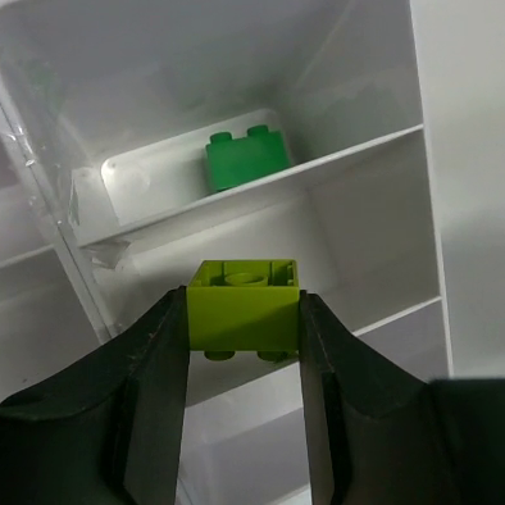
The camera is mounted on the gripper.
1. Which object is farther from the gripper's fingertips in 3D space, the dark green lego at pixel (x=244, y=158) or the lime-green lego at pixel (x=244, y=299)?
The dark green lego
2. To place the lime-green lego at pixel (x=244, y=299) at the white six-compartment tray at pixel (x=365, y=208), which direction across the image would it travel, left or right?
Right
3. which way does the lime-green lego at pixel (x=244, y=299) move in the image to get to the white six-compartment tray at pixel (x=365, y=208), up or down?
Up
